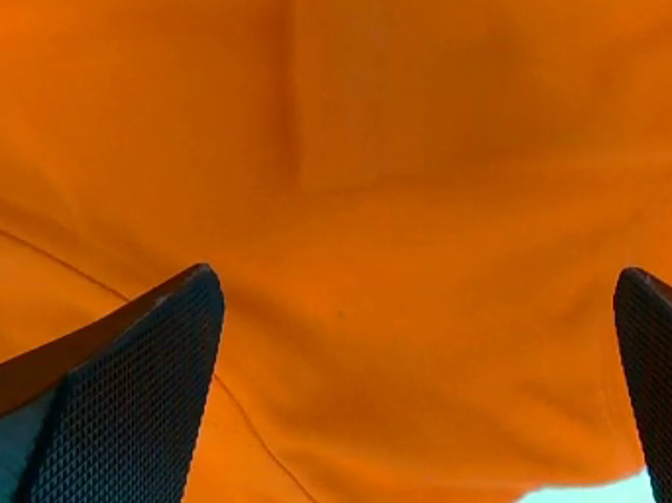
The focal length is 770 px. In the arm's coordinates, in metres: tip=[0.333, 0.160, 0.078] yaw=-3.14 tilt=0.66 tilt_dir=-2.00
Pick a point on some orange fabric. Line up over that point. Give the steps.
Orange fabric: pixel (421, 26)
Going straight down, the gripper lands at: (345, 197)
Gap right in the picture: about 0.020 m
Gap up in the picture: about 0.045 m
Picture right, in the arm's axes = (cos(yaw), sin(yaw)) = (cos(-3.14), sin(-3.14)) = (-1.000, -0.002)
Picture up, in the arm's axes = (-sin(yaw), cos(yaw)) = (0.002, -1.000)
Move = gap right * picture right + gap up * picture up = 0.020 * (-1.000, -0.002) + 0.045 * (0.002, -1.000) = (-0.020, -0.045) m
Target = tip + move = (0.333, 0.160) + (-0.020, -0.045) = (0.313, 0.115) m
Length of the move = sqrt((-0.020)^2 + (-0.045)^2) = 0.049 m
Lined up before moving (within 0.02 m)? 0.049 >= 0.02, so no
